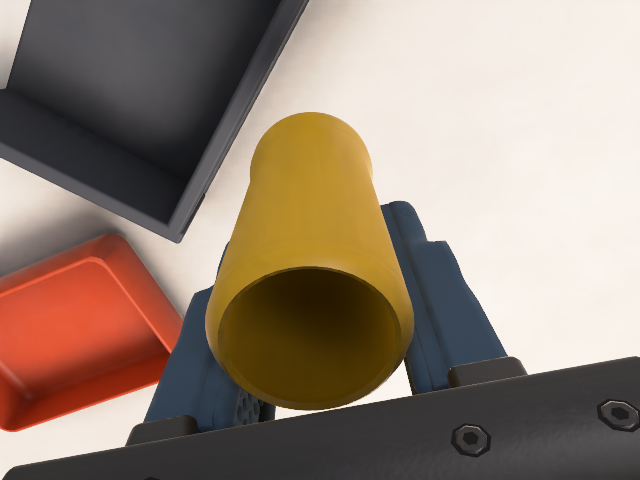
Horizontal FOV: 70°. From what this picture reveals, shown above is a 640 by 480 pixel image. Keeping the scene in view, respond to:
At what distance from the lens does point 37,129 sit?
0.767 ft

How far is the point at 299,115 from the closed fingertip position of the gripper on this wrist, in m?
0.05

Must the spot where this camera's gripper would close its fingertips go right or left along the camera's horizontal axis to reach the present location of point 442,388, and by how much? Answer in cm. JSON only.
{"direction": "right", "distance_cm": 1.9}

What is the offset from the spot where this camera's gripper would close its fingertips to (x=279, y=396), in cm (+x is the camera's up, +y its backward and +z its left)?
(-2.7, 6.0, 1.0)

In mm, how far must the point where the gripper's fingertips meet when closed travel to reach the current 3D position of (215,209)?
150

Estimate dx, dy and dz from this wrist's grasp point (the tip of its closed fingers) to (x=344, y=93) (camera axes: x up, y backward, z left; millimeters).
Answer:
(86, -100, -12)

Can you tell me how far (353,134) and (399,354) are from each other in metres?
0.09

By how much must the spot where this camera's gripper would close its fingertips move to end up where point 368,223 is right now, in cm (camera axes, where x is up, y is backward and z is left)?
(0.8, 5.9, -0.8)

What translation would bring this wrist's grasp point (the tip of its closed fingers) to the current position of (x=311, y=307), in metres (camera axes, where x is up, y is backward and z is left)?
(-0.013, 0.029, 0.004)

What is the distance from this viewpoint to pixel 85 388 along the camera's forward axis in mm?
334

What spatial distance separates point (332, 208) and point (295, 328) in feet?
0.13

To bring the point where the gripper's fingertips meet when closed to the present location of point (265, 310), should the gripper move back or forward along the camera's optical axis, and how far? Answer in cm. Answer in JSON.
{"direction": "back", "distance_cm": 3.7}

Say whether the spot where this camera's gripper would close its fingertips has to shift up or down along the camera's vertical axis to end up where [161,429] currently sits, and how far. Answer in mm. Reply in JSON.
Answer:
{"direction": "down", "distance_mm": 29}

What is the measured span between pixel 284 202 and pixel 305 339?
37mm

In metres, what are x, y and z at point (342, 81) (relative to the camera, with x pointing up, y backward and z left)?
(0.086, -0.251, -0.012)

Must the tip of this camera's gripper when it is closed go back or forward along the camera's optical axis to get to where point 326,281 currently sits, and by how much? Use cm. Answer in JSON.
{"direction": "back", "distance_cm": 1.8}

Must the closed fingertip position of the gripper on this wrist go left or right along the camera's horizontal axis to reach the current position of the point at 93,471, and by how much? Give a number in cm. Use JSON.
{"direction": "left", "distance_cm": 3.5}

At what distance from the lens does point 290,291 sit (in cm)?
13.0

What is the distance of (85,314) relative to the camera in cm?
31.9

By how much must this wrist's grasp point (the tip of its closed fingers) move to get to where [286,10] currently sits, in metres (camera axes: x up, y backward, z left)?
(0.097, -0.031, 0.015)
